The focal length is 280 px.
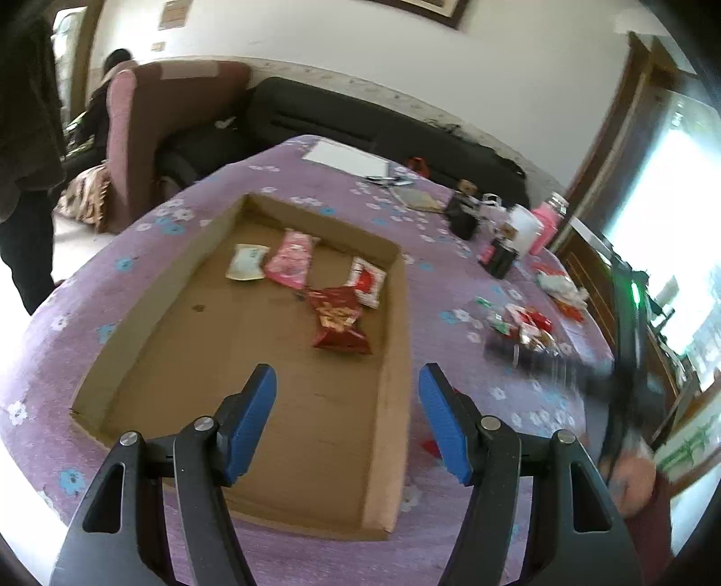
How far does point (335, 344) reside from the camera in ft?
0.730

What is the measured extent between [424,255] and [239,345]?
0.298 meters

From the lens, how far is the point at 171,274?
0.649 feet

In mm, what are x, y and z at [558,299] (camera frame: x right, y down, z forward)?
(446, 6, 464)

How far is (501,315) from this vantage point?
36.9 cm

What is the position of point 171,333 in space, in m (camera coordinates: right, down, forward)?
(-0.140, 0.029, 0.189)

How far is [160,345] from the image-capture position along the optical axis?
0.178 meters

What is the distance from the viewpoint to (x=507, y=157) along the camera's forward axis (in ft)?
4.753

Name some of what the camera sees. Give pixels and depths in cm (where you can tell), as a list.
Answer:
- white packet [245, 269]: 24.6 cm
- red-and-white packet [369, 281]: 30.0 cm
- purple flowered tablecloth [91, 288]
- dark red packet [339, 322]: 22.7 cm
- pink packet [290, 263]: 26.7 cm
- shallow cardboard tray [391, 406]: 19.2 cm

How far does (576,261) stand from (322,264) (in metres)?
1.493

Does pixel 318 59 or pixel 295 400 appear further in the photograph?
pixel 318 59

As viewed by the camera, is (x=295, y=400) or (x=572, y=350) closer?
(x=295, y=400)

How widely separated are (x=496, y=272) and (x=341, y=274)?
29.6 centimetres

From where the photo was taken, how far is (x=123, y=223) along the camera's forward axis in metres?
1.046

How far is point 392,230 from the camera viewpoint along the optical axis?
42.6 centimetres

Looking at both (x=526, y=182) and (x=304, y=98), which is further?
(x=526, y=182)

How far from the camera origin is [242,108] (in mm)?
1298

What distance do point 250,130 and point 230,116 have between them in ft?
0.588
